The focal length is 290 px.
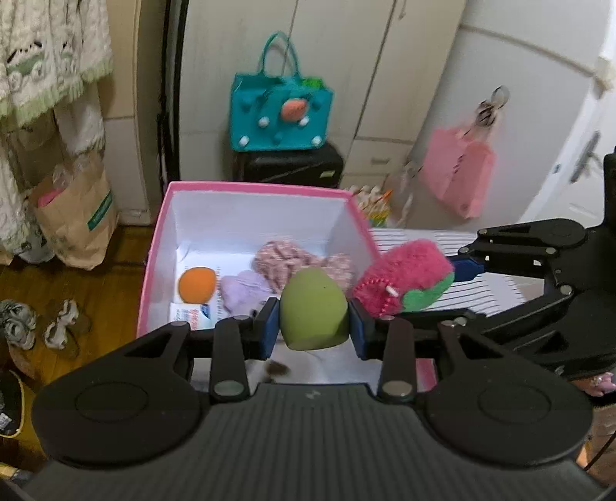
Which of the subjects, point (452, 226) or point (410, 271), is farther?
point (452, 226)

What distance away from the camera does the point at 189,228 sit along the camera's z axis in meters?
0.314

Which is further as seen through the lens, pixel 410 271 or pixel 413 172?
pixel 413 172

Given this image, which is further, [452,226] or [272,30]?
[452,226]

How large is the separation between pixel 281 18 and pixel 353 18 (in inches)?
9.85

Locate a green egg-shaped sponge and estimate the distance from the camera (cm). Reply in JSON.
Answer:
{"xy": [314, 310], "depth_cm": 13.9}

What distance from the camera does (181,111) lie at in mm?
804

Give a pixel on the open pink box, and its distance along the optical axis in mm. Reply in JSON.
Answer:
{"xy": [256, 187], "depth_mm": 298}

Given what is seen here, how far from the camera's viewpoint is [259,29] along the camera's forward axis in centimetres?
70.4

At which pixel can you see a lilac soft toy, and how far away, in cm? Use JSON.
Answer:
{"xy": [246, 289], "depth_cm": 29.0}

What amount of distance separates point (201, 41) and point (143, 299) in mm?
830

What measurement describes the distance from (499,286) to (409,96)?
3.034 feet

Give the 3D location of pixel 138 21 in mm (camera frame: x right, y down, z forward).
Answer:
(-559, -706, 602)

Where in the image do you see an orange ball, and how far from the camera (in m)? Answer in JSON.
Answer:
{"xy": [197, 284], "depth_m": 0.281}

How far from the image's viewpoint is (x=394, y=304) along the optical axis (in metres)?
0.141

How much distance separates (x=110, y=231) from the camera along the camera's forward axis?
34.18 inches

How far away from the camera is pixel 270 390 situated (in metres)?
0.056

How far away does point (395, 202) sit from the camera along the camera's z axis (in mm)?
1312

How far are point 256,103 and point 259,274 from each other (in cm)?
57.2

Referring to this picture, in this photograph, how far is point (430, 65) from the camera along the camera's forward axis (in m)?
0.970

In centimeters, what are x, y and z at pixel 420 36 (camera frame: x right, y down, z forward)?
(43.0, -78.8, 86.3)
